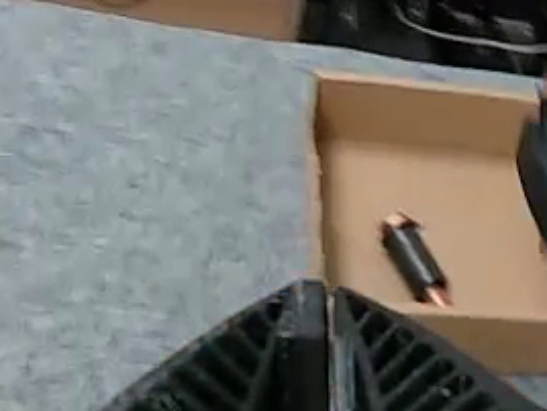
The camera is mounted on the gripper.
Looking through the camera, the point at (111,37) is about 54.7 cm away.
From the viewpoint of this photo, the point at (137,338) is 40.2 cm away.
As far as I can tell, the point at (15,381) is 38.6 cm from the camera.
In the real scene, the point at (137,338) and the point at (309,360) are separated by 29.1 cm, point to point.
The real-world distance between the point at (476,162) and the point at (15,381) is approximately 24.9 cm.
Of the point at (98,346) and the point at (309,360), the one farther from the camera is the point at (98,346).
